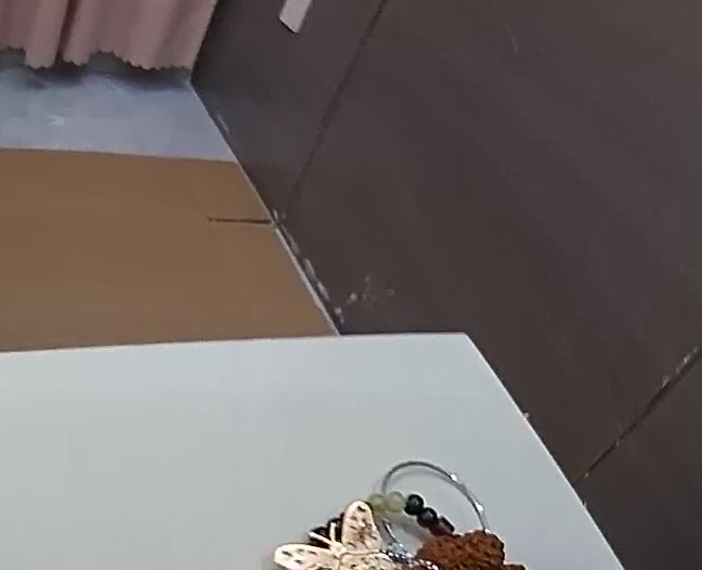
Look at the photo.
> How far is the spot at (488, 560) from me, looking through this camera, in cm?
21.4 cm.
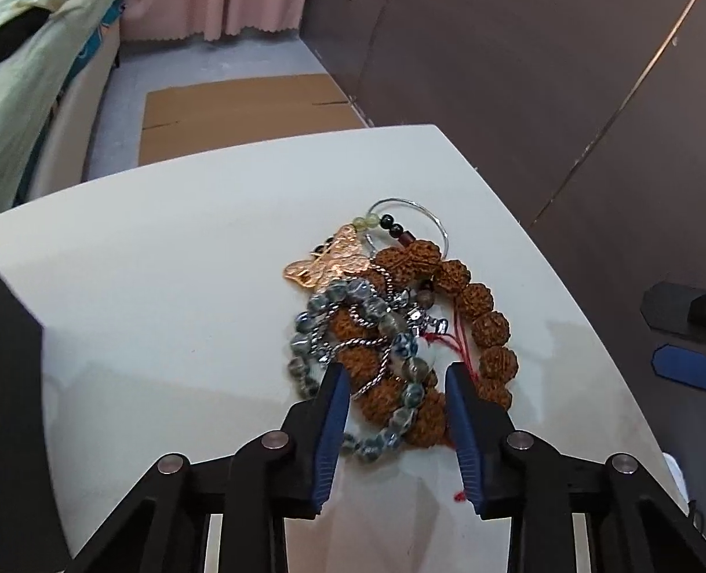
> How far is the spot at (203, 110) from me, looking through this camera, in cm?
93.2 cm.
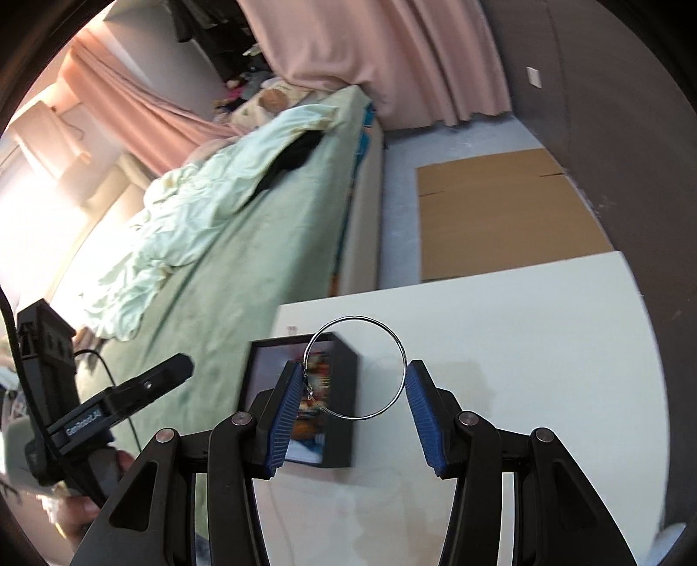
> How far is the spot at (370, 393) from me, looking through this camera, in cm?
24.6 cm.
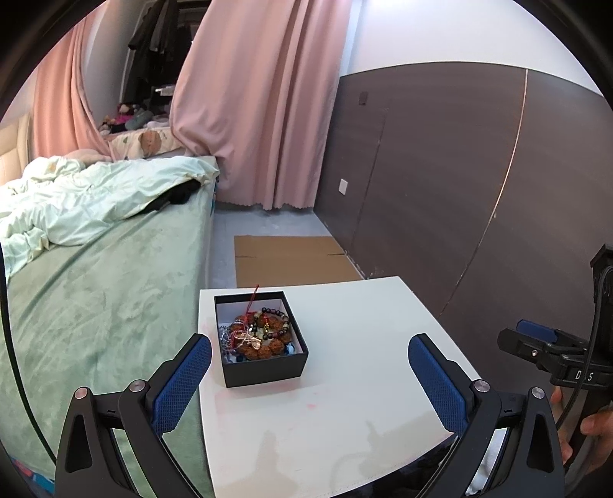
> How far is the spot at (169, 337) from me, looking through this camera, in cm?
30.2 cm.
